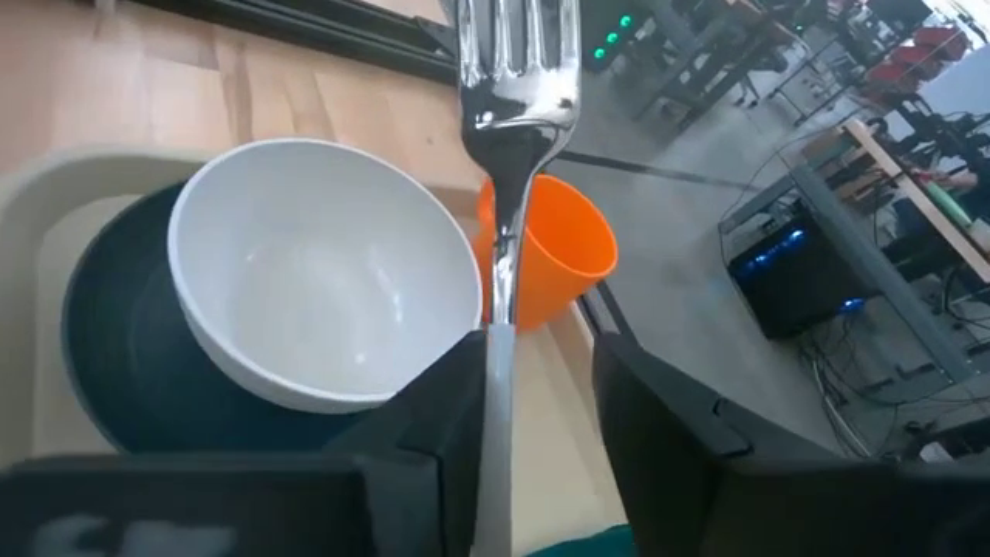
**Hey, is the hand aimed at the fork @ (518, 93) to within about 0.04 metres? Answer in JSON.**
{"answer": false}

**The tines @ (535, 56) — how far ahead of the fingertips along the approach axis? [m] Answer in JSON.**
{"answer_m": 0.022}

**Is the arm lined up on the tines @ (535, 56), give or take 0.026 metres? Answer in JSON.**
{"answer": false}

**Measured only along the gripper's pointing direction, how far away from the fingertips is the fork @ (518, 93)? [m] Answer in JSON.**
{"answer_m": 0.019}

